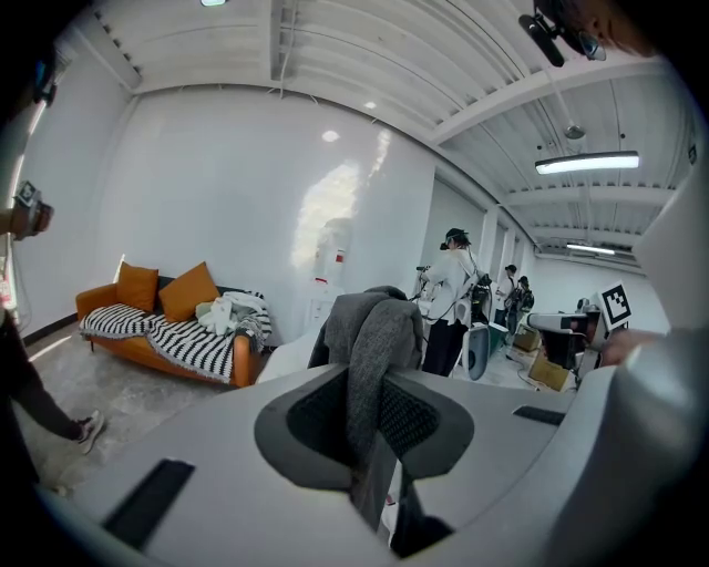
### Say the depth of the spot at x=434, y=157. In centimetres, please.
178.6cm.

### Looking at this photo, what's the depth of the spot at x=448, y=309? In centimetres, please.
124.4cm.

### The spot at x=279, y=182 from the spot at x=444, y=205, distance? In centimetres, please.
217.3cm.

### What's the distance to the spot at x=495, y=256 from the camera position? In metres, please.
2.920m.

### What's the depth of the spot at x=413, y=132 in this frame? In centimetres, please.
146.5cm.

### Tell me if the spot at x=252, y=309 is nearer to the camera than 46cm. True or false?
False.

